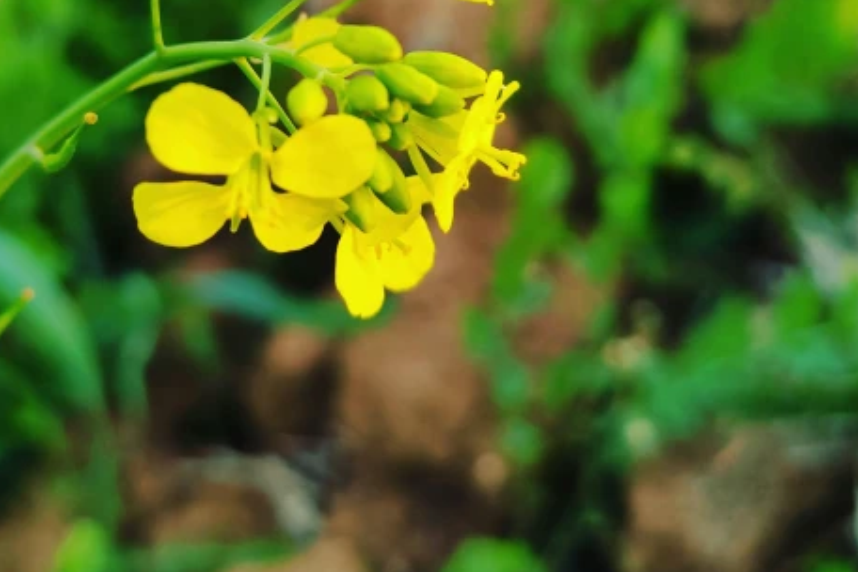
1. If you stretched a string from the yellow petal at [200, 130] straight to the green flower bud at [446, 68], how long would it be, in cm? Roughly is fine.
2 cm
2. What's the range from the camera to the yellow petal at [200, 130], in cm? Roughly is fine.
12 cm
3. Quick one: depth of pixel [277, 179], in cm? Roughly is fine.
12 cm
4. How far into the scene is the green flower bud at [446, 68], counting from the camera, in cm? Roughly is fine.
13 cm
5. Estimate the camera's range to the yellow flower at [247, 172]. Answer in cm. Roughly is fine.
13 cm
6. Compute the depth of pixel [254, 149] in camera coordinates. Answer in cm. Roughly is fine.
13 cm
